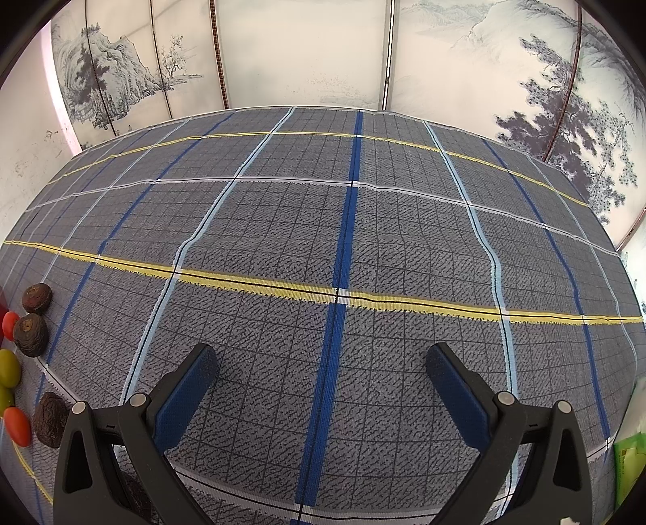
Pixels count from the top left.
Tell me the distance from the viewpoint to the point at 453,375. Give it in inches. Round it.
3 inches or so.
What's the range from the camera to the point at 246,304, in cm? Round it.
Approximately 13 centimetres.
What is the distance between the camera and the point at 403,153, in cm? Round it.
Maybe 23 centimetres.
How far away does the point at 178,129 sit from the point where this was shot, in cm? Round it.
About 32 centimetres.
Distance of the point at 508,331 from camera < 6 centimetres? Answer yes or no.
no
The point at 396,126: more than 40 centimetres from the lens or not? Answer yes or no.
no
